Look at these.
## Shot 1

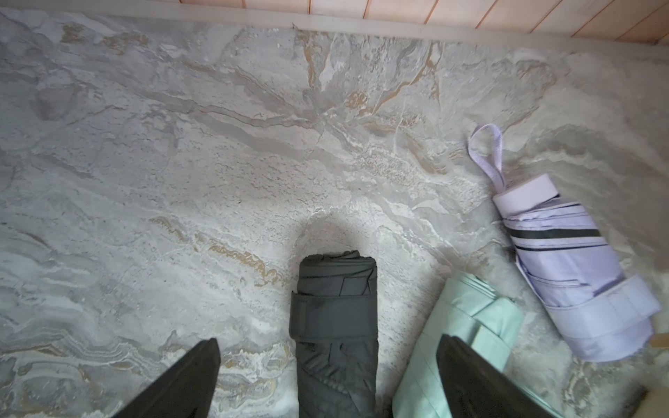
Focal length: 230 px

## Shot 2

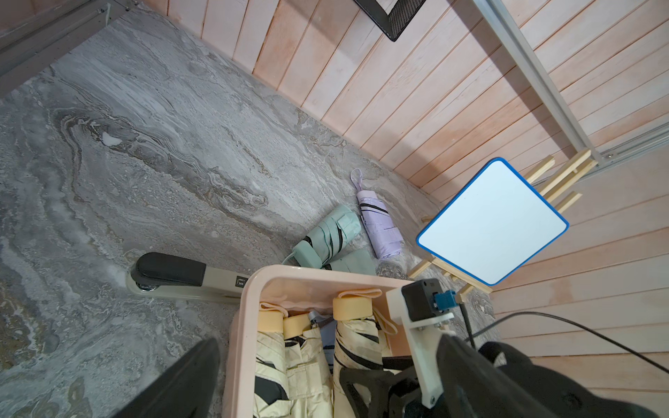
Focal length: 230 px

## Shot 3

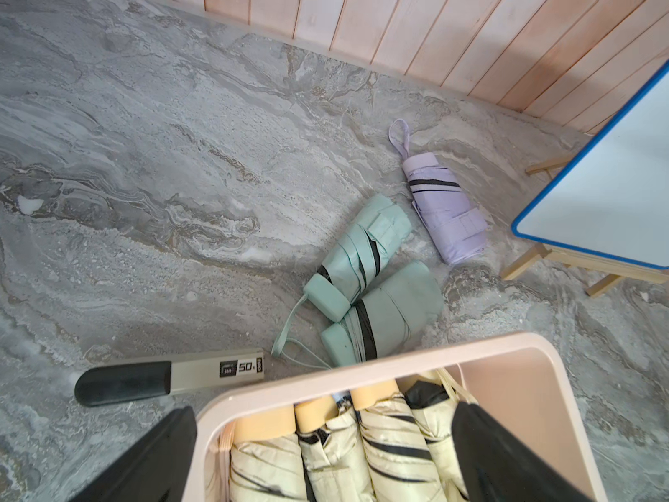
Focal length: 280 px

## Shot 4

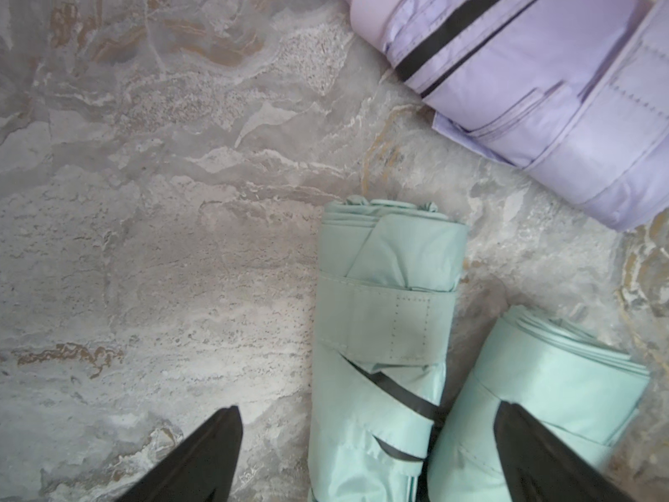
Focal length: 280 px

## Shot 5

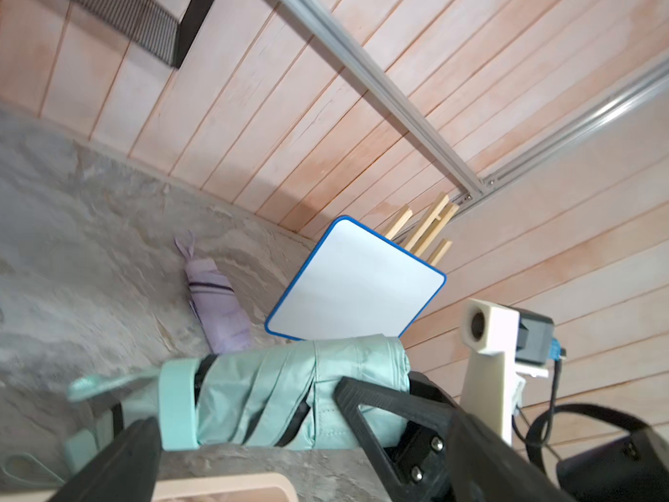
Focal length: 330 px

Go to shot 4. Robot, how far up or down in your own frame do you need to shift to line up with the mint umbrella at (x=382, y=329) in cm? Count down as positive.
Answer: -1.0
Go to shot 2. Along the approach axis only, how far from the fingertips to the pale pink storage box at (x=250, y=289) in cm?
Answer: 8.9
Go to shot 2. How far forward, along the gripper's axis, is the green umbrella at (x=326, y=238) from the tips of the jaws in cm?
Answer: 29.0
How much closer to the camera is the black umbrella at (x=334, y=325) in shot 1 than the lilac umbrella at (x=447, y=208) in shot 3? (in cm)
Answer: 20.6
